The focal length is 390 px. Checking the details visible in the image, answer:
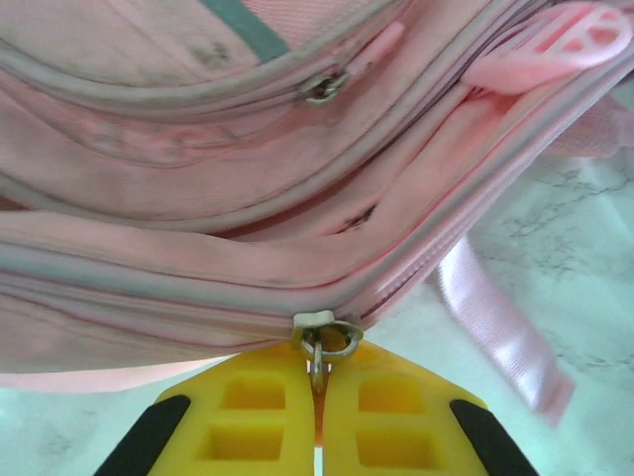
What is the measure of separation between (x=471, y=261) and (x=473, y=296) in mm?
18

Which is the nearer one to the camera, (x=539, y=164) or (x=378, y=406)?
(x=378, y=406)

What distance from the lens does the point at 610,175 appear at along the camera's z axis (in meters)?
0.24

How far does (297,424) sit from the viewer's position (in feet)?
0.19

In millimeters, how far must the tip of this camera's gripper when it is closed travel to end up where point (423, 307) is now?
110

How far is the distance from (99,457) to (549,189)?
261mm

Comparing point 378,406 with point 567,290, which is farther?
point 567,290

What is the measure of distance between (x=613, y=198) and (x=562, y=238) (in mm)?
51

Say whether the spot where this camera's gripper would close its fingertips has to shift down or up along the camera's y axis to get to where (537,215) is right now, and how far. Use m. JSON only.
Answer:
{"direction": "up", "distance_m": 0.041}

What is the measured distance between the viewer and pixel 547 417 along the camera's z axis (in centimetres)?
19.1

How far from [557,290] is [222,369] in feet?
0.67

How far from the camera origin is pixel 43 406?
0.15m

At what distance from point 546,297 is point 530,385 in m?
0.05

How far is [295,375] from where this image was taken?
0.07 meters

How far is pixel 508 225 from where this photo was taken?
215 mm

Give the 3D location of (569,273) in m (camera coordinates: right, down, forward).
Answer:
(0.142, 0.021, 0.216)

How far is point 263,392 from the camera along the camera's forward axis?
0.07 metres

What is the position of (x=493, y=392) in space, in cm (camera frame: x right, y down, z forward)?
(8.7, 7.6, 18.9)

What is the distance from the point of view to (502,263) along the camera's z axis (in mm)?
208

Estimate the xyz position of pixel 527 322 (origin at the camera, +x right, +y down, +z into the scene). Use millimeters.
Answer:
(111, 45, 202)

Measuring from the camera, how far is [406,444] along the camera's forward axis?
0.195 feet

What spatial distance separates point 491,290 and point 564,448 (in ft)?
0.27

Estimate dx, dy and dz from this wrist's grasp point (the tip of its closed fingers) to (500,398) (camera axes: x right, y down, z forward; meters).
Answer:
(0.090, 0.050, 0.093)

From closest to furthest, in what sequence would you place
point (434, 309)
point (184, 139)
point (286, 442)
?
point (286, 442) → point (184, 139) → point (434, 309)

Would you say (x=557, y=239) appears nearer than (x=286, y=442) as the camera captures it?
No

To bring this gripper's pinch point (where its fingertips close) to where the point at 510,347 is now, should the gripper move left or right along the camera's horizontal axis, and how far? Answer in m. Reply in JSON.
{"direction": "right", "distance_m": 0.098}

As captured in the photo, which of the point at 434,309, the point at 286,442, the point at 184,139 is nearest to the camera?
the point at 286,442
